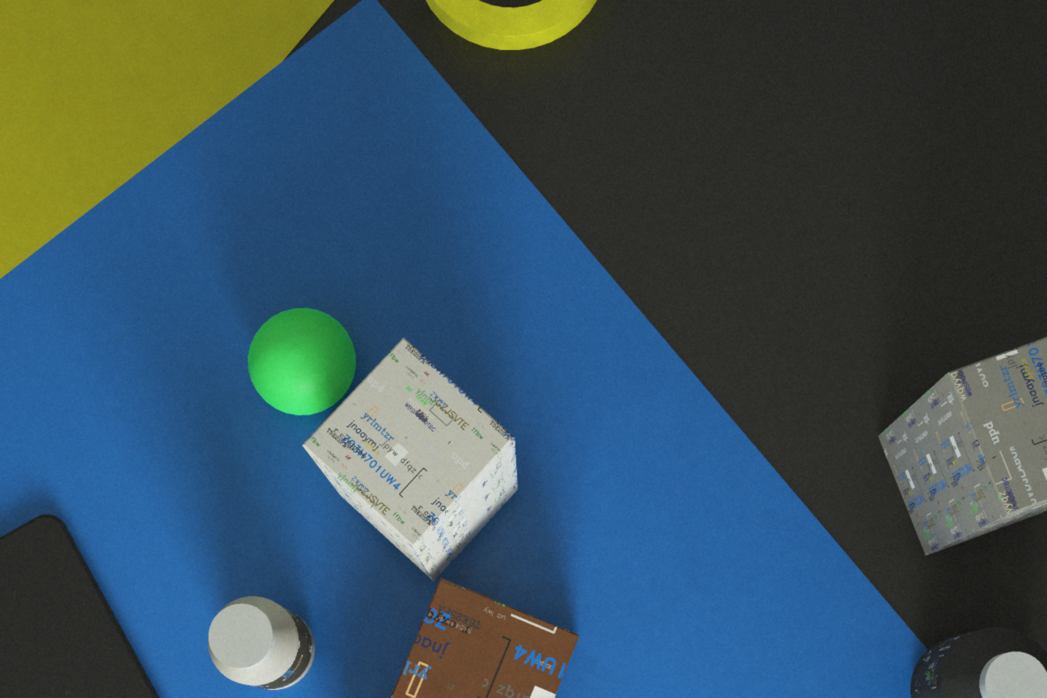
For the spot at pixel (x=739, y=10) and the box at pixel (x=417, y=458), which is farther from the camera? Answer: The spot at pixel (x=739, y=10).
For the bottle at pixel (x=260, y=643) and the spot at pixel (x=198, y=93), which is farther from the camera? Answer: The spot at pixel (x=198, y=93).
i need the depth for the ball at pixel (x=302, y=361) Answer: About 1079 millimetres.
Quick sanity check: the spot at pixel (x=407, y=560) more than 700 millimetres out from the camera? Write 1 for yes and 0 for no. Answer: 1
I'm checking: the spot at pixel (x=217, y=665) further than 2000 millimetres from the camera? Write 1 for yes and 0 for no. Answer: 0
the depth at the spot at pixel (x=183, y=498)? Answer: About 1122 millimetres.
